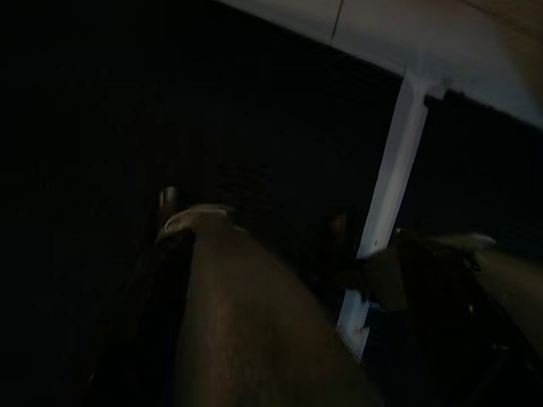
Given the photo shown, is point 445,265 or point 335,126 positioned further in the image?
point 335,126

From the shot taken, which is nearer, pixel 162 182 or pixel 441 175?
pixel 162 182

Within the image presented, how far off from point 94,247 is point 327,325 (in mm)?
555

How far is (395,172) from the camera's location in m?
0.702

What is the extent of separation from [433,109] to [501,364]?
28.79 inches

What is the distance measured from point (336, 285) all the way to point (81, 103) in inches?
22.12

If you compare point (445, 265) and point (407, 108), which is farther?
point (407, 108)

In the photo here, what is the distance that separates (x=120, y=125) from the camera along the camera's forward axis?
55.0 cm

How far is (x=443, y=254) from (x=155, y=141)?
54.7cm

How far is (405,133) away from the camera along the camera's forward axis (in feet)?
2.282

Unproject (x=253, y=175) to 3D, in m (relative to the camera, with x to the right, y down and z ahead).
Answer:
(-0.037, -0.048, 0.624)

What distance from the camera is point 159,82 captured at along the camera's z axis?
555mm

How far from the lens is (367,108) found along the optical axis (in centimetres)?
66.6

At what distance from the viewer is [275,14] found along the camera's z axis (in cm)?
59.3

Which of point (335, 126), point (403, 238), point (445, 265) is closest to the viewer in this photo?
point (445, 265)

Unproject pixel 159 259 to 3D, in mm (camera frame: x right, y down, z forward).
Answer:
(-28, 14, 83)

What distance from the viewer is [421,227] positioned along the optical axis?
2.416 feet

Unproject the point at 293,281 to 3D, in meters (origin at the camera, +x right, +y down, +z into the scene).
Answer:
(0.007, 0.028, 0.121)

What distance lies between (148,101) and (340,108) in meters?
0.341

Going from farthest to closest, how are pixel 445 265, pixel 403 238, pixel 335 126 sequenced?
pixel 335 126
pixel 403 238
pixel 445 265

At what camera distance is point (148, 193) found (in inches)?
22.79

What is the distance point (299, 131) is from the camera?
2.082 feet

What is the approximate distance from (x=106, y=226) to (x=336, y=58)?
501 mm
